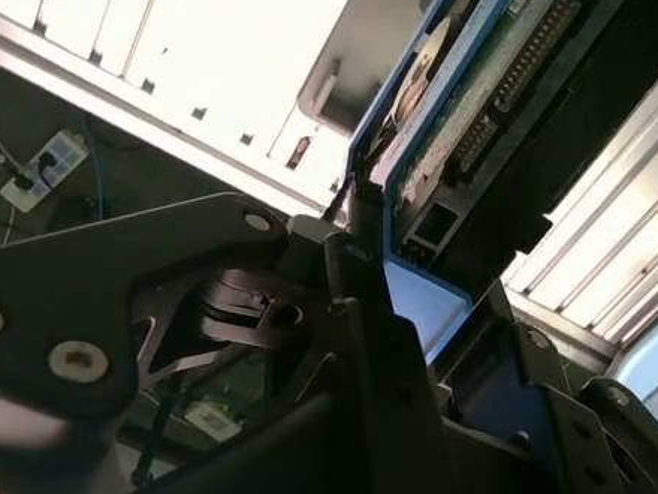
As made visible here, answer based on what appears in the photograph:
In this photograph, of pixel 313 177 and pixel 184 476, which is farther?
pixel 313 177

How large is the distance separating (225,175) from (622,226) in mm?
335

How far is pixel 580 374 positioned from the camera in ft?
1.86

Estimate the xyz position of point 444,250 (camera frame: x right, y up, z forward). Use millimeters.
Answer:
(26, -1, 130)

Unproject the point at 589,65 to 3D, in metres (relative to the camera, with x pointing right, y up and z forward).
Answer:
(0.049, 0.034, 0.110)

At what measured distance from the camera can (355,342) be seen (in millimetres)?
88

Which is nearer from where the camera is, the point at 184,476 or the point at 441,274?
the point at 184,476

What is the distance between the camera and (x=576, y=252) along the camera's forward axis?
0.50m

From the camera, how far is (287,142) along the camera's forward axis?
471 mm

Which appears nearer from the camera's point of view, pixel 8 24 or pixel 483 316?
pixel 483 316

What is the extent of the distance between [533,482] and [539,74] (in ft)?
0.25

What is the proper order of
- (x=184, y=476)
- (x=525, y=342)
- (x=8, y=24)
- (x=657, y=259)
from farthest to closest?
(x=657, y=259) → (x=8, y=24) → (x=525, y=342) → (x=184, y=476)

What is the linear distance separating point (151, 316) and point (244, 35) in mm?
376

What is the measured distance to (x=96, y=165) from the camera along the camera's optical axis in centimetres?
139.2

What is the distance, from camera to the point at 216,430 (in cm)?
176.5

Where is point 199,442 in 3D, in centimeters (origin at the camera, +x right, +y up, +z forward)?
(-38.7, -58.9, 179.0)

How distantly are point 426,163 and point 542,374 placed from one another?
0.183 ft

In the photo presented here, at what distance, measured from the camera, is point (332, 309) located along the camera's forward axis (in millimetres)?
100

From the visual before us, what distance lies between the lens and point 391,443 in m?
0.07

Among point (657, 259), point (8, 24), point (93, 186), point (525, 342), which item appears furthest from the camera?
point (93, 186)

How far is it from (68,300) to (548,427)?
0.07 metres

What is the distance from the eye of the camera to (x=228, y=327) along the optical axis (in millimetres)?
110
